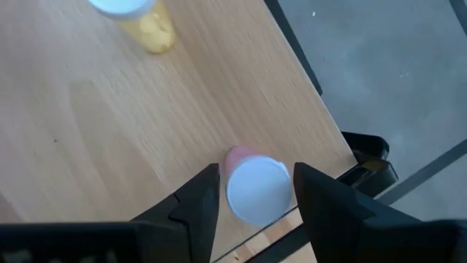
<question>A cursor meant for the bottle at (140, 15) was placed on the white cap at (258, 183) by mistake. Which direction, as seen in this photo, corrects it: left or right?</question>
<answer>Left.</answer>
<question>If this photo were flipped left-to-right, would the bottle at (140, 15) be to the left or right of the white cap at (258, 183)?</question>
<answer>Right.</answer>
